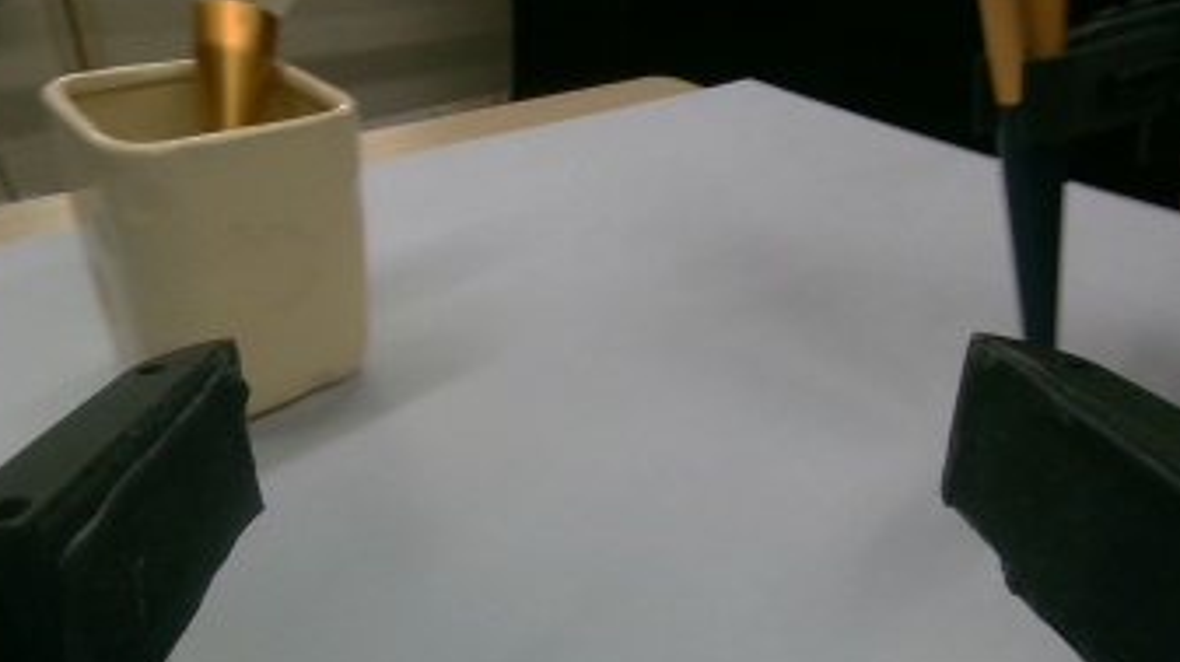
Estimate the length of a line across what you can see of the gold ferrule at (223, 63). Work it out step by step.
Real size: about 2.4 cm
Endpoints: (197, 63), (271, 63)
Size in the image = 271 - 197 = 74 px
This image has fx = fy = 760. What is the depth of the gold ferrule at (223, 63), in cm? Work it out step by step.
Depth = focal length * real size / size in the image = 760 * 2.4 / 74 = 24.6 cm
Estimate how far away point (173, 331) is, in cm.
24.0
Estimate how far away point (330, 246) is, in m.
0.258
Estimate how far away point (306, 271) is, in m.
0.256
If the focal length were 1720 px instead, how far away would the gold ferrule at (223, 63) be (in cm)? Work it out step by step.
Depth = focal length * real size / size in the image = 1720 * 2.4 / 74 = 55.8 cm
